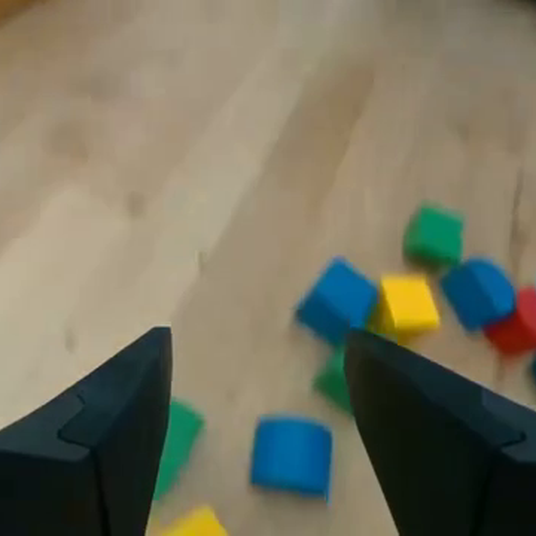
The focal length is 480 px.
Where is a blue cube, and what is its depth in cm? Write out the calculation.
Location: (337, 305)
Endpoints: (317, 334), (360, 276)
Size in the image = sqrt((360 - 317)^2 + (334 - 276)^2) = 72 px
True size: about 3.9 cm
Depth = focal length * true size / size in the image = 480 * 3.9 / 72 = 26.0 cm
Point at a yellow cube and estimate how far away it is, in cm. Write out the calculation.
Location: (407, 317)
Endpoints: (378, 308), (435, 308)
Size in the image = 435 - 378 = 57 px
True size: about 3.2 cm
Depth = focal length * true size / size in the image = 480 * 3.2 / 57 = 26.9 cm
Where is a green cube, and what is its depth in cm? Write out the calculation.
Location: (434, 231)
Endpoints: (427, 264), (444, 208)
Size in the image = sqrt((444 - 427)^2 + (264 - 208)^2) = 59 px
True size: about 3.9 cm
Depth = focal length * true size / size in the image = 480 * 3.9 / 59 = 31.7 cm
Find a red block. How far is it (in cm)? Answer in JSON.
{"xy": [520, 334], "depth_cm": 28.1}
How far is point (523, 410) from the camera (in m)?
0.067
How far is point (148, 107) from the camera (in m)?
0.316
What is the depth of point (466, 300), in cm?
29.3
